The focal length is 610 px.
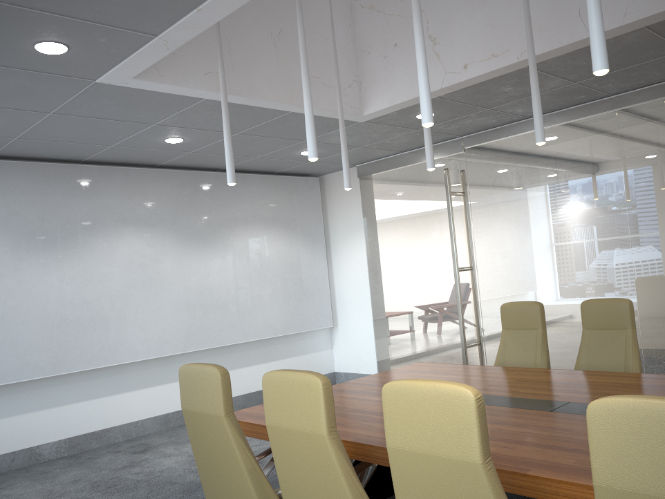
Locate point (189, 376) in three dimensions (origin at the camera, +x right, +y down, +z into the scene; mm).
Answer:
(-800, 708, 3425)

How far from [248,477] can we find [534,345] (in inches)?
131

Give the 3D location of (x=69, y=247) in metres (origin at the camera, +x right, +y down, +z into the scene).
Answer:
(-3.11, -0.02, 7.29)

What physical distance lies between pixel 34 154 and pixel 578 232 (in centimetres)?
631

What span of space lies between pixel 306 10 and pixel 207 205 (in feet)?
11.2

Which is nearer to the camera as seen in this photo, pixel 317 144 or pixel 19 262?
pixel 19 262

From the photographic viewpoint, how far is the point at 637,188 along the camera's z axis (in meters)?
6.63

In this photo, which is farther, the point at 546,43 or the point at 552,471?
the point at 546,43

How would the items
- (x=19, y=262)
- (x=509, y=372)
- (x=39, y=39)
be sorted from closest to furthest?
1. (x=39, y=39)
2. (x=509, y=372)
3. (x=19, y=262)

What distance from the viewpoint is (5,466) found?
678cm

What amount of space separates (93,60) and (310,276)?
19.3 feet

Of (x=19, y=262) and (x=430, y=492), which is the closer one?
(x=430, y=492)

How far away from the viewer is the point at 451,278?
333 inches

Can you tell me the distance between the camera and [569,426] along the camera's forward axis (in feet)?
10.8

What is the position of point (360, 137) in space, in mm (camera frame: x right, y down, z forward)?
(350, -1402, 7662)

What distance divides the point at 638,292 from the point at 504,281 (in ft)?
5.37

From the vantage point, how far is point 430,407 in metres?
2.20

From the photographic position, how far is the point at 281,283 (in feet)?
30.9

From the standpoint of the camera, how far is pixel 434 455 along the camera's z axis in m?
2.20

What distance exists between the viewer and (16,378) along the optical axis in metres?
6.77

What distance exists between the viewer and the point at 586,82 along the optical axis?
20.1 feet

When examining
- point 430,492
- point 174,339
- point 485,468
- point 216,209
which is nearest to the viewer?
point 485,468

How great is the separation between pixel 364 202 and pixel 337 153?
1.25 meters
